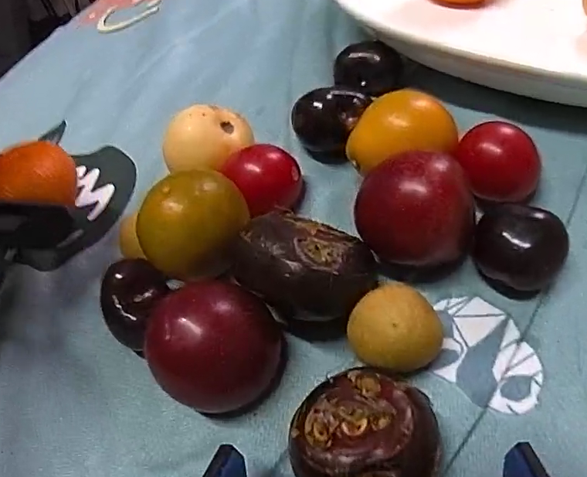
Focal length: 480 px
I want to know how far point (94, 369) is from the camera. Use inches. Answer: Roughly 6.5 inches from the viewpoint.
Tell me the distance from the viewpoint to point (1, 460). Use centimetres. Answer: Maybe 15.1 centimetres.
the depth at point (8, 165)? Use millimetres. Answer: Maybe 161 millimetres.
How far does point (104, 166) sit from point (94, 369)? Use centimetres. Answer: roughly 11.9 centimetres
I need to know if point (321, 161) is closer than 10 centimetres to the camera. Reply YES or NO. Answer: NO.
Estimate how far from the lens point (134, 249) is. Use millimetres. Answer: Estimated at 176 millimetres.
